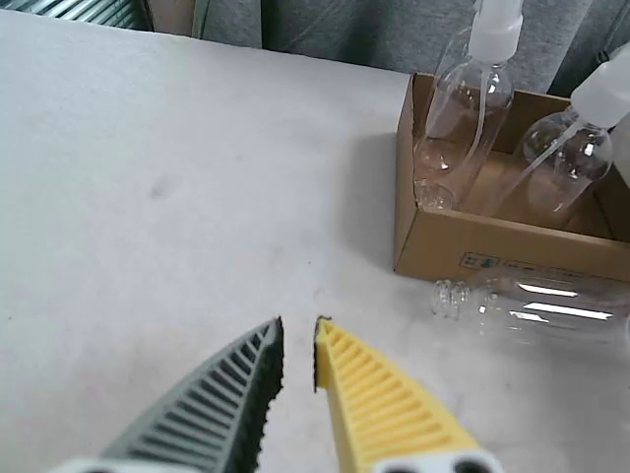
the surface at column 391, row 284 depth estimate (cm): 25.1
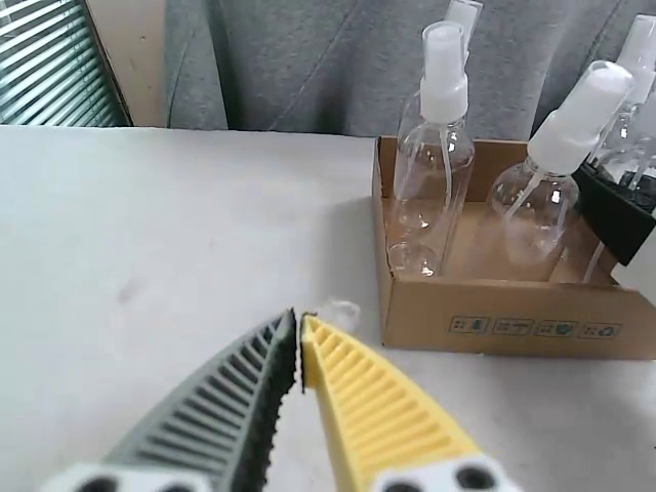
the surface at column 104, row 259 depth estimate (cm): 31.7
